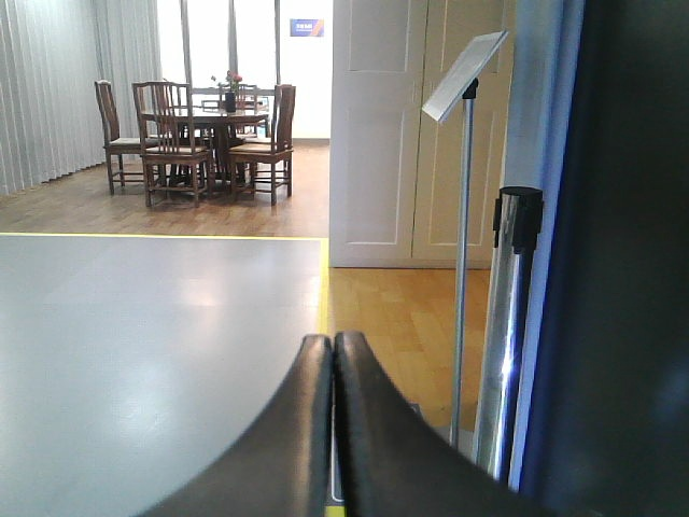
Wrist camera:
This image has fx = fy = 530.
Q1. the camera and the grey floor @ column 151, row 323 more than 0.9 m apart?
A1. yes

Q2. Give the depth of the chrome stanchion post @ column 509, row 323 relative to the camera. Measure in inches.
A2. approx. 36.0 in

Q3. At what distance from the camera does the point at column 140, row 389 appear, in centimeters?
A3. approx. 182.8 cm

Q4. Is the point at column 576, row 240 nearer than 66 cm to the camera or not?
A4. no

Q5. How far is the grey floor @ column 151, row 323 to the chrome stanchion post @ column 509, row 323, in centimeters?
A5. approx. 174.4 cm

